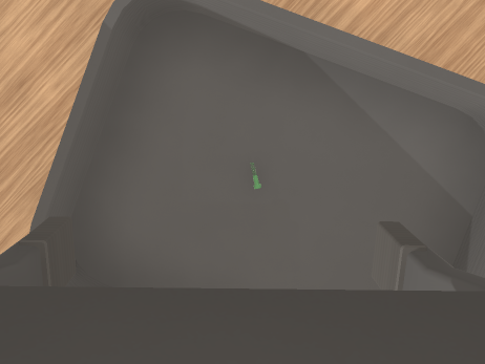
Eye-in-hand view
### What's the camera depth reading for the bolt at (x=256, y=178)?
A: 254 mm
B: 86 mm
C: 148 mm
A

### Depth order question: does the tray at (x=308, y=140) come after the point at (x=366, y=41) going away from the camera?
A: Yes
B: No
A

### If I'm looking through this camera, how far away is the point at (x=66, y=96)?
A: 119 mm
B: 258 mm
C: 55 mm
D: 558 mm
B

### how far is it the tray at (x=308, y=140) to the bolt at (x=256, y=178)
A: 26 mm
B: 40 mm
B

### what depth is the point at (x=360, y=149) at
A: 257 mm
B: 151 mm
A

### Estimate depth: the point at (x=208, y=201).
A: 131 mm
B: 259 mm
B

